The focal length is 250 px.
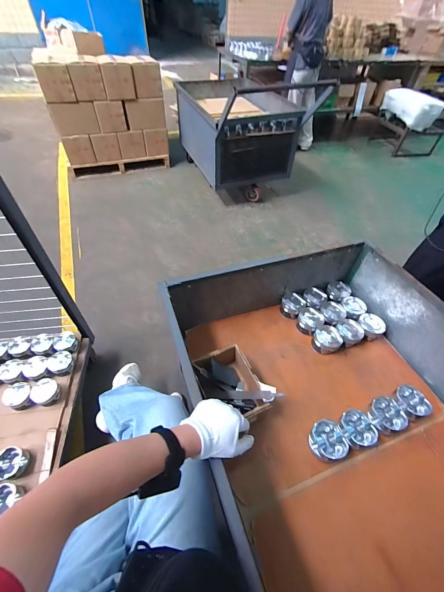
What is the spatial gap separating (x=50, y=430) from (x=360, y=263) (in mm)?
1231

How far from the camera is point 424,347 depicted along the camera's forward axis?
0.77m

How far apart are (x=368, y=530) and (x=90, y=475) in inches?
23.90

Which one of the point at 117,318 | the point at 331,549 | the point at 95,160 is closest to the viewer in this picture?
the point at 331,549

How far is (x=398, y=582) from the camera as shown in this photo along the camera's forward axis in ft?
1.64

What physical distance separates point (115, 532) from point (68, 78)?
9.156 feet

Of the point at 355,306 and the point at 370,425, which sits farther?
the point at 355,306

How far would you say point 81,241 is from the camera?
6.096 ft

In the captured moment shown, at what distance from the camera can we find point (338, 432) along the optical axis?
0.63m

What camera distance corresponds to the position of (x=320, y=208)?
2213mm

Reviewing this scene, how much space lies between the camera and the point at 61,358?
1.01 m

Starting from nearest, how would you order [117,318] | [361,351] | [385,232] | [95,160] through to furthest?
1. [361,351]
2. [117,318]
3. [385,232]
4. [95,160]

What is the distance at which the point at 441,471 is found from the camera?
0.62m

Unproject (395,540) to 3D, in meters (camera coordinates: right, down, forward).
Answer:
(0.367, 0.517, 0.538)

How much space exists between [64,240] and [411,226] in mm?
2571

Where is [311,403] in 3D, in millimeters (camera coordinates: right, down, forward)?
(244, 292, 694)

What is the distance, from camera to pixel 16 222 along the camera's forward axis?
738mm

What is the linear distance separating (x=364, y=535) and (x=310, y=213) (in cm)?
208.2

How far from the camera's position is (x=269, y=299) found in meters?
0.93

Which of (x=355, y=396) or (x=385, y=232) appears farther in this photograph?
(x=385, y=232)

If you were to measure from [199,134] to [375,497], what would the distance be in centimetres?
234.4

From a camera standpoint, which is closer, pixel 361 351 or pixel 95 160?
pixel 361 351

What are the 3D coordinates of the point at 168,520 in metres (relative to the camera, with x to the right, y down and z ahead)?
(-0.094, 0.400, 0.454)
